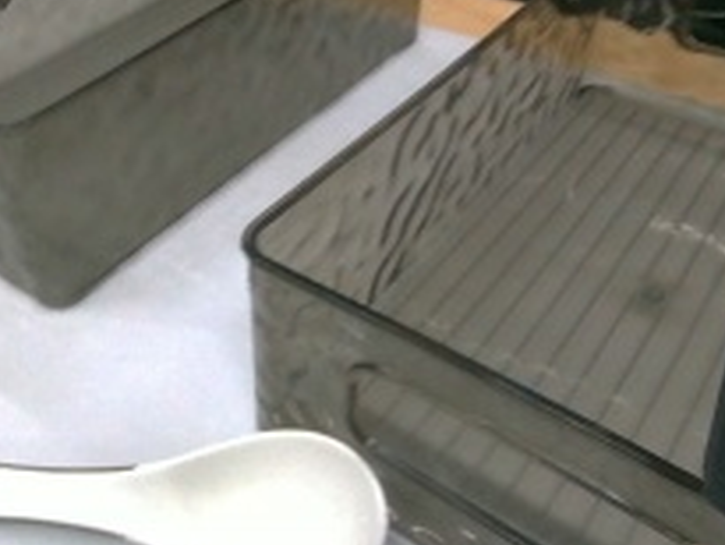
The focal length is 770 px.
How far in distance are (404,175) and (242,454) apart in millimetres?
99

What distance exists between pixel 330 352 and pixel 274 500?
0.153 ft

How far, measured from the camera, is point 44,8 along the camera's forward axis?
374 millimetres

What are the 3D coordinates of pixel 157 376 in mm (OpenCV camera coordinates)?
(-67, 34, 242)

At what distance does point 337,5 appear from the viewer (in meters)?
0.33

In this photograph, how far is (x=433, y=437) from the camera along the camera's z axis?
0.23m

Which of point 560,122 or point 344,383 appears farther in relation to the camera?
point 560,122

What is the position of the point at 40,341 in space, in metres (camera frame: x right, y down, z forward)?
(-0.110, 0.024, 0.249)

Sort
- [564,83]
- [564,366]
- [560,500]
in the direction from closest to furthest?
[560,500], [564,366], [564,83]

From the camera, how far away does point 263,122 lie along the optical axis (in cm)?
31.8

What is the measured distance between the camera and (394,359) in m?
0.16

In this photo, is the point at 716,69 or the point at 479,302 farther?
the point at 716,69

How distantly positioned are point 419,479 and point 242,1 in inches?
7.01

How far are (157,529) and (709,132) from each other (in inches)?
11.38

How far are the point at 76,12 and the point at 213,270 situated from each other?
0.661 feet

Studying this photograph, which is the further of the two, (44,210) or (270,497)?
(44,210)

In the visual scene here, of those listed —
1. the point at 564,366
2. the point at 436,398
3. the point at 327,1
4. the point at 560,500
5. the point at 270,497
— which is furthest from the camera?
the point at 327,1

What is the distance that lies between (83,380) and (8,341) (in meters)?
0.03

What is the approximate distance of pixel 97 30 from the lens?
0.41 m

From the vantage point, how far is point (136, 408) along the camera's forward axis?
0.762 ft

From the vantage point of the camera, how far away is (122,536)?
0.19m

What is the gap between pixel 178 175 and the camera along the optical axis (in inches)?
11.18

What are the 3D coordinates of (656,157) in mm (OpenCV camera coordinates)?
(121, -48, 343)
